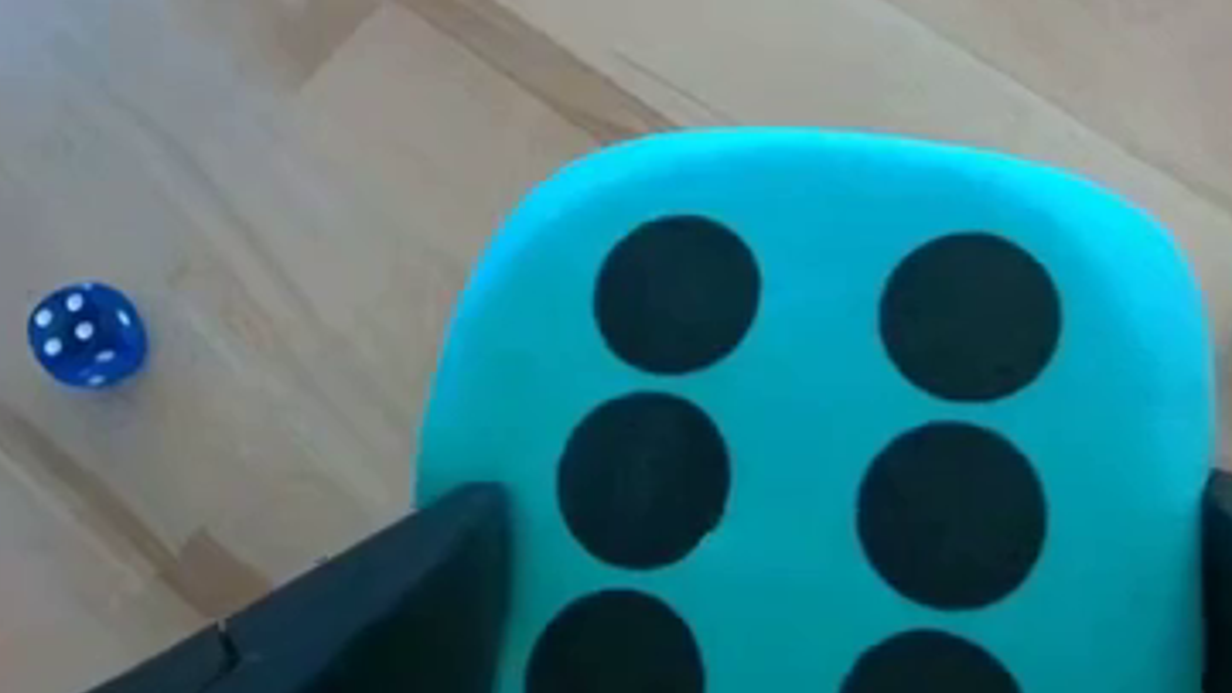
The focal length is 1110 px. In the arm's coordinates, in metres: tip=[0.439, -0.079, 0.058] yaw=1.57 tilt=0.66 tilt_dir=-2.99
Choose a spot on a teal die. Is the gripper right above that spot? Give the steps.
Teal die: at (834, 530)
Spot straight below the gripper: (866, 542)
Offset right in the image ≈ -0.002 m
Offset up in the image ≈ 0.000 m
Image right, in the arm's axes = (cos(yaw), sin(yaw)) = (cos(1.57), sin(1.57)) = (0.001, 1.000)
Image up, in the arm's axes = (-sin(yaw), cos(yaw)) = (-1.000, 0.001)
Move = offset right × image right + offset up × image up = -0.002 × (0.001, 1.000) + 0.000 × (-1.000, 0.001) = (0.000, -0.002) m
Target = tip + move = (0.439, -0.079) + (0.000, -0.002) = (0.439, -0.081) m
Length of the move = √(0.000² + (-0.002)²) = 0.002 m
Lined up (within 0.02 m)? 0.002 < 0.02, so yes
